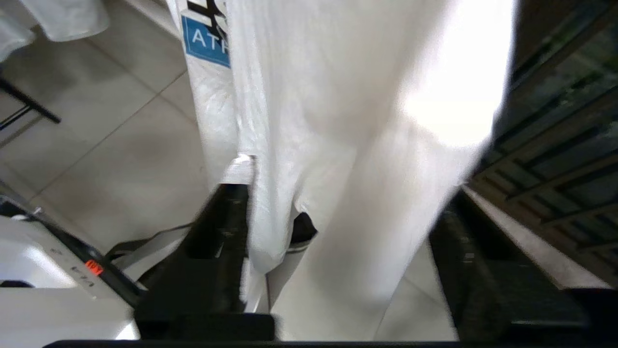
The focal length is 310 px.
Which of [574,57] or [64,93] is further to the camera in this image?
[64,93]

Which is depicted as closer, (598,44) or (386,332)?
(598,44)

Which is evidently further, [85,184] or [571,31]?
[85,184]

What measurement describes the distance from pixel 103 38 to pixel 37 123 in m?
0.46

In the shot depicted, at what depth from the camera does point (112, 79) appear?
1349 mm

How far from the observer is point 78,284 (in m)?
0.33

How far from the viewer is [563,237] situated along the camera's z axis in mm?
906

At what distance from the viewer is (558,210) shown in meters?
0.88

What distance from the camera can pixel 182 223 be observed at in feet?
3.85

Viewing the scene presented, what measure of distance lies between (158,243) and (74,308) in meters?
0.80

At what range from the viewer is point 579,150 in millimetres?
732

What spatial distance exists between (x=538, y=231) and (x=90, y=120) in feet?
5.55

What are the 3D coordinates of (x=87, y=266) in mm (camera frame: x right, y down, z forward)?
(-267, 107, 372)

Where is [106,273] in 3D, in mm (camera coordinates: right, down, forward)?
(-254, 121, 388)

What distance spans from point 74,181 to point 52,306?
120.1cm

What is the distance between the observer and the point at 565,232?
0.91 m

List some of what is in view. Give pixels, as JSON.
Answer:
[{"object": "garment", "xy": [357, 145]}]

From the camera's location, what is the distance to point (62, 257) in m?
0.35
